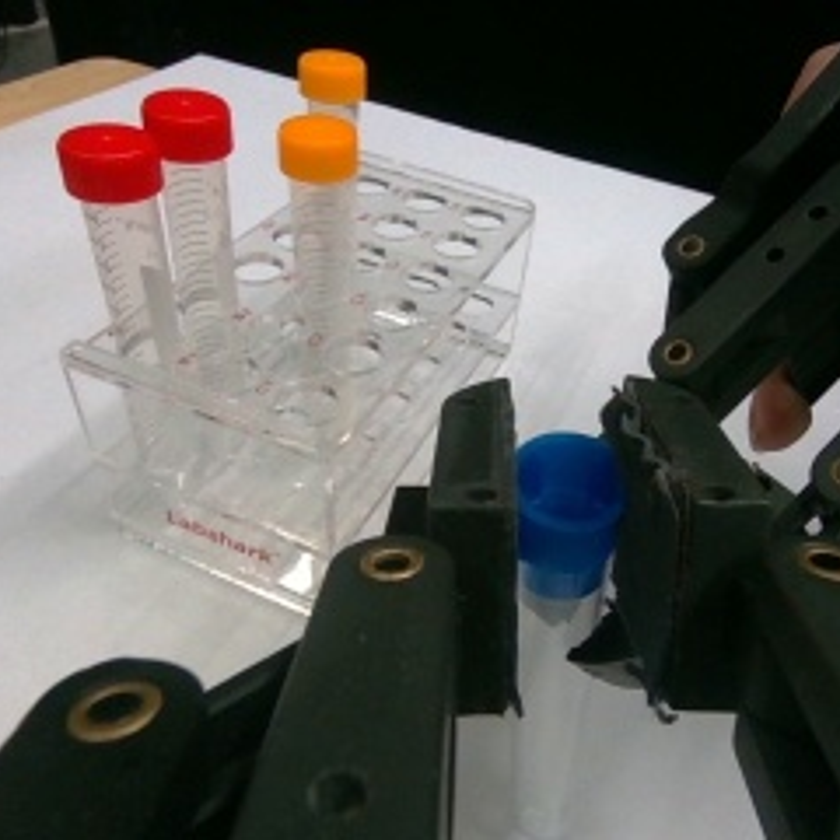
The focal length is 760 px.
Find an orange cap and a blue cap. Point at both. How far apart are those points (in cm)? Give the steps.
Orange cap: pixel (316, 138), depth ≈ 19.7 cm
Blue cap: pixel (568, 460), depth ≈ 9.7 cm
Difference in the image plane ≈ 9.6 cm
Depth difference = 19.7 − 9.7 = 10.0 cm
Straight-line distance = √(difference in the image plane² + depth difference²) = √(9.6² + 10.0²) = 13.9 cm
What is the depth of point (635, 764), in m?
0.206
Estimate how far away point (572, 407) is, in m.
0.317
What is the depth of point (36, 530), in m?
0.240
